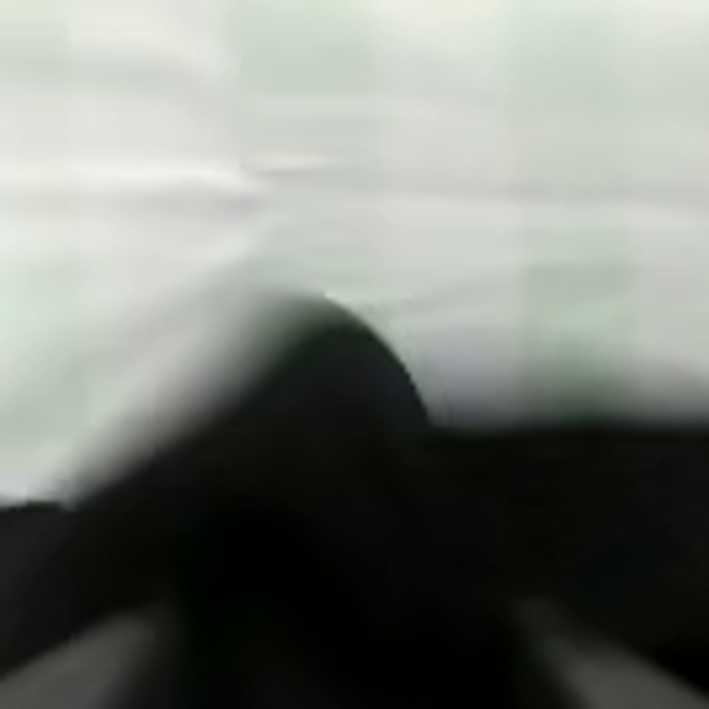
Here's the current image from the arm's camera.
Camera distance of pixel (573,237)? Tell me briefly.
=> Pixel (573,237) lies at roughly 345 mm from the camera.
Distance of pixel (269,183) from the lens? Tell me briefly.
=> From where the picture was taken, pixel (269,183) is about 306 mm away.
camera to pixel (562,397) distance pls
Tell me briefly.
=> In camera coordinates, pixel (562,397) has a depth of 337 mm.
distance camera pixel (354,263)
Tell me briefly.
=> Relative to the camera, pixel (354,263) sits at a depth of 315 mm.
